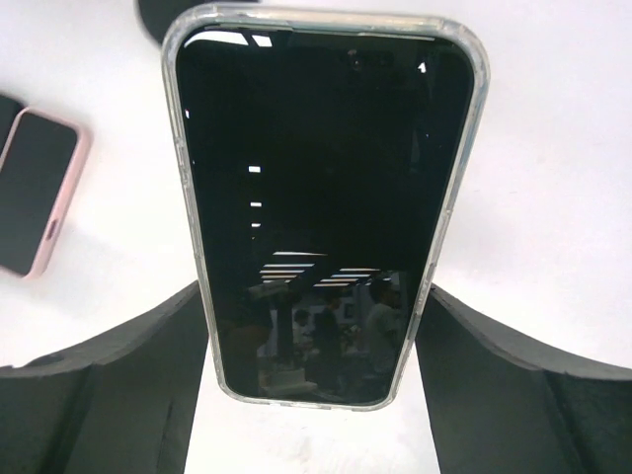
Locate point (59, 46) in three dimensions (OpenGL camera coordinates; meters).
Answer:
(-0.245, 0.186, -0.364)

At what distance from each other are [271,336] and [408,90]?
66 mm

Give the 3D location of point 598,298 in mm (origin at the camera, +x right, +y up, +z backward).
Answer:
(205, -41, -277)

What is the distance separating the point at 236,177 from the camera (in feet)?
0.35

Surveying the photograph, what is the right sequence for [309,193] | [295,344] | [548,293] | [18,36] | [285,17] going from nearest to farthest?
[285,17], [309,193], [295,344], [548,293], [18,36]

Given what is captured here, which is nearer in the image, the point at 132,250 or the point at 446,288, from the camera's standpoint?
the point at 446,288

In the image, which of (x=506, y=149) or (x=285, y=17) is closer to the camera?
(x=285, y=17)

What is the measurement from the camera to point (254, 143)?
0.10 meters

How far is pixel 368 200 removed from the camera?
10.7cm

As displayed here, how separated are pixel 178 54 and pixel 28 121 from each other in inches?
14.20

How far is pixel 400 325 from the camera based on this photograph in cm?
13.2

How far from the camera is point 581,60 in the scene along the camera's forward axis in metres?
0.29

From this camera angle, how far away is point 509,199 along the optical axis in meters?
0.29

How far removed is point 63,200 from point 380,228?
1.144 ft

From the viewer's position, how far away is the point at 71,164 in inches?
13.57

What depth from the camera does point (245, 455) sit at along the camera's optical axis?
58 mm

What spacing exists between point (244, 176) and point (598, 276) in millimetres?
286

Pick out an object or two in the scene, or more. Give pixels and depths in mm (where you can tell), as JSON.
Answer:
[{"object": "pink case", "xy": [36, 194], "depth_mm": 348}, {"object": "clear case", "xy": [317, 216]}]
